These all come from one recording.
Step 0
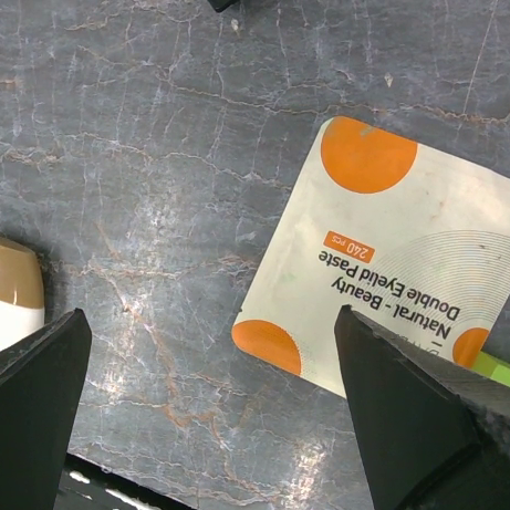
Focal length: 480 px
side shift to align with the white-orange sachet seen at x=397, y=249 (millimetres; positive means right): 79
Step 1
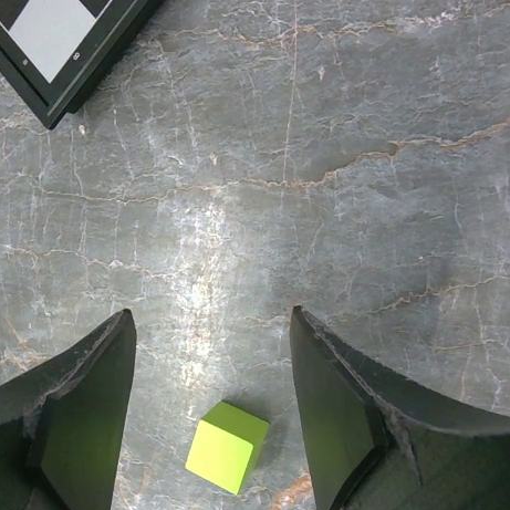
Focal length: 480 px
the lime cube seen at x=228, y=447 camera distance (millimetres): 196
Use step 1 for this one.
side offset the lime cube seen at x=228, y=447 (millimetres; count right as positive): 6
